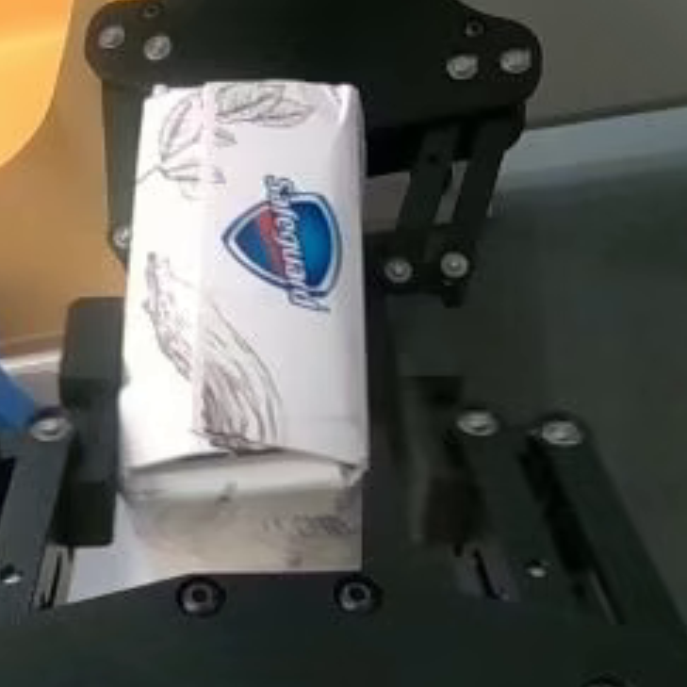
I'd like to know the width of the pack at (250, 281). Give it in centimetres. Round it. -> 3cm
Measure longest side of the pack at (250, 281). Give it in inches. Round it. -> 3in
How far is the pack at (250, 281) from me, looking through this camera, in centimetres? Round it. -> 15cm
